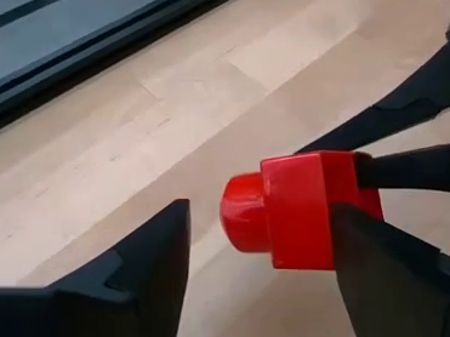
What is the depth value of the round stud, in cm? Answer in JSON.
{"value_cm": 12}
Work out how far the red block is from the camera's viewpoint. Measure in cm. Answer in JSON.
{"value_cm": 11}
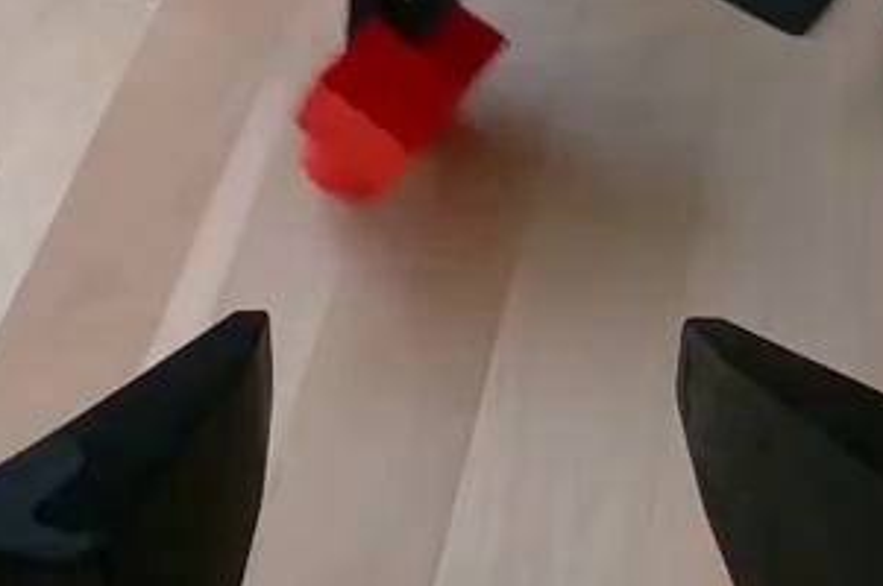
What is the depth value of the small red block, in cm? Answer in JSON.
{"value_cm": 24}
